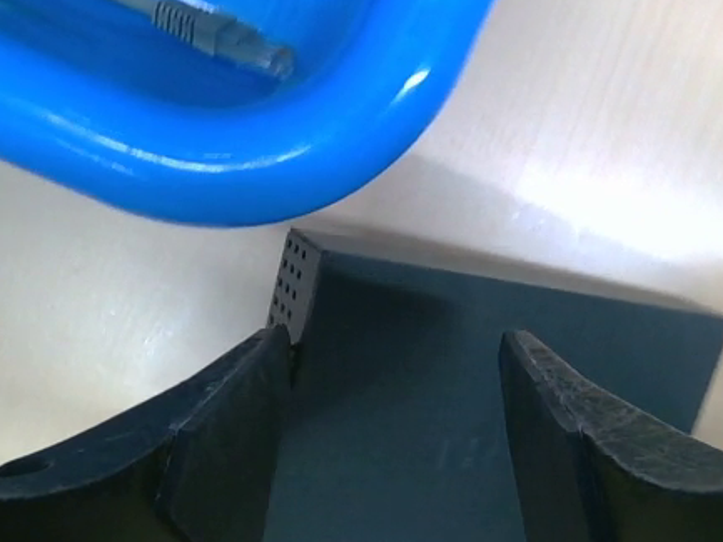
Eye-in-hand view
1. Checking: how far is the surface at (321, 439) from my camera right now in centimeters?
roughly 16.7 cm
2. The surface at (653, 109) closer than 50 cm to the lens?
yes
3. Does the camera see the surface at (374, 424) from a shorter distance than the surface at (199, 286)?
yes
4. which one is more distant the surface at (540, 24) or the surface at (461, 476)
the surface at (540, 24)
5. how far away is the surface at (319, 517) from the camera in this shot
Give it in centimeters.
roughly 17.2 cm
